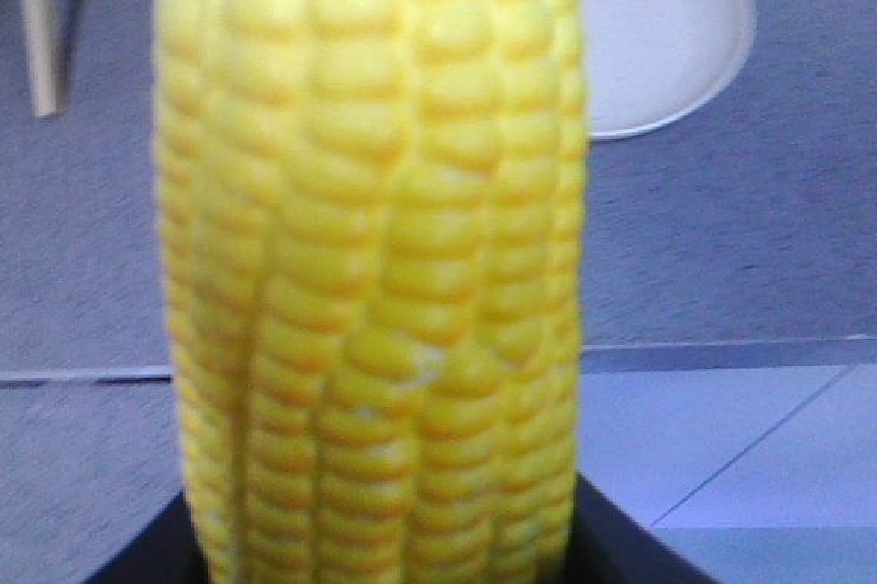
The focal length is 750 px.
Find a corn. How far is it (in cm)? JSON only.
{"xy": [370, 147], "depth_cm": 7.3}
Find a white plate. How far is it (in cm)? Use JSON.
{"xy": [667, 46], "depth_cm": 52.8}
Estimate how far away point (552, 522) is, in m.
0.093
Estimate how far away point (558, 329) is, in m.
0.086
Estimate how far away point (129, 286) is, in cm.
50.5
